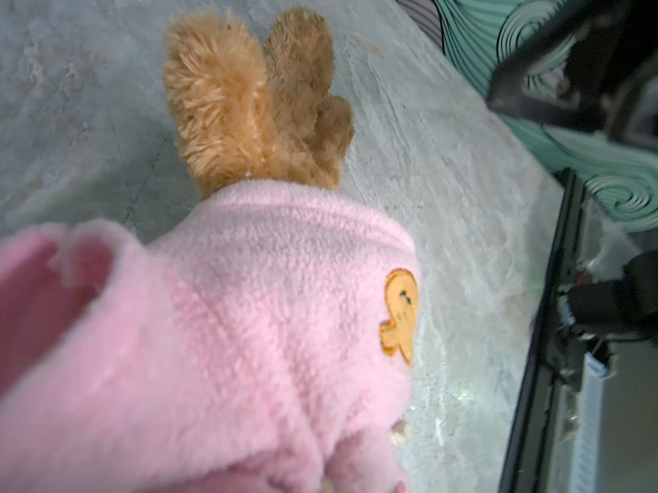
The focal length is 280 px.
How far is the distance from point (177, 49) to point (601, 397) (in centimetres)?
57.6

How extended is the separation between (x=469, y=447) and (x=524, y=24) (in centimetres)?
61.1

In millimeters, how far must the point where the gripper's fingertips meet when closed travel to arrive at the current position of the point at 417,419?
217

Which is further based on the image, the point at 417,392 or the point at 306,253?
the point at 417,392

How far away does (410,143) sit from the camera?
0.390 m

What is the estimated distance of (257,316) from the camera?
0.226ft

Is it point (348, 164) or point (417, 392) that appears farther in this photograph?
point (348, 164)

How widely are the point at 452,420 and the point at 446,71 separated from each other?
0.500 meters

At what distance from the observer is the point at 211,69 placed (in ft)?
0.391

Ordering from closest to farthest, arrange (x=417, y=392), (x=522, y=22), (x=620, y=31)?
(x=620, y=31) → (x=417, y=392) → (x=522, y=22)

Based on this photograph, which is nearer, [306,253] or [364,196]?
[306,253]

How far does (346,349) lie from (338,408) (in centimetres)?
1.4

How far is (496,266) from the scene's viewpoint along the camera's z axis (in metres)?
0.385

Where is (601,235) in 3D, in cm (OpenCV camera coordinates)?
(50.1, -1.8, 53.7)

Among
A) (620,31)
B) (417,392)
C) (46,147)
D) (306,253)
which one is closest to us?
(306,253)

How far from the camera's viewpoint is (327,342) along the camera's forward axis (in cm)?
7.5

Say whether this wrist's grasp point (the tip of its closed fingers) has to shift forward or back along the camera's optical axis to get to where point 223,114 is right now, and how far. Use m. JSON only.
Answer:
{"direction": "forward", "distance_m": 0.032}

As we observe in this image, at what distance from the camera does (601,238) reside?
1.751ft

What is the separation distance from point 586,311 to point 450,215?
0.207m

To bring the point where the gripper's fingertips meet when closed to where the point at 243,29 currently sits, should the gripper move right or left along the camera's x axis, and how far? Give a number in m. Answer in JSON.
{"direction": "left", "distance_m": 0.035}

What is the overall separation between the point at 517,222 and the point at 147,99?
0.501 metres

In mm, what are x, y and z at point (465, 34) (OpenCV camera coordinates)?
(253, -369, 539)

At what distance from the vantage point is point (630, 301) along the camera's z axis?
340 millimetres

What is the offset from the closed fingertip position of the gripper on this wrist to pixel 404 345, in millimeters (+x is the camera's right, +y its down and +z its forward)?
(32, -21, 5)

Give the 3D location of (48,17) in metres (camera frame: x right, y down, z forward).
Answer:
(-0.243, -0.186, 0.232)

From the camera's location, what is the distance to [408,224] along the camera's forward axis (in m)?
0.339

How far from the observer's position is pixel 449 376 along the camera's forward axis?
295 mm
